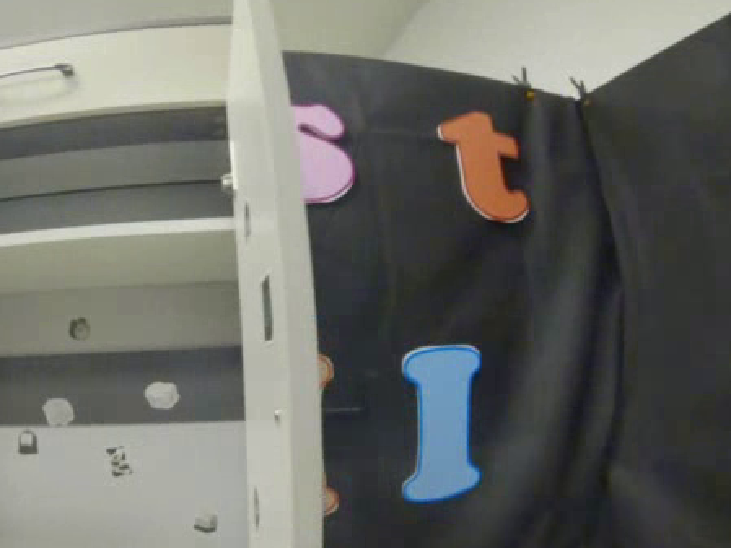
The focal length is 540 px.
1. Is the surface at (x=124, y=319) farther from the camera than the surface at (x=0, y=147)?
yep
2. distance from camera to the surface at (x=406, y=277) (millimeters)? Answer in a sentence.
It's about 935mm away.
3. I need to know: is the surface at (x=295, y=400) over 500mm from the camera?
nope
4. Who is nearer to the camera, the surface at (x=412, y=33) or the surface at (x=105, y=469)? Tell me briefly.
The surface at (x=105, y=469), by the look of it.
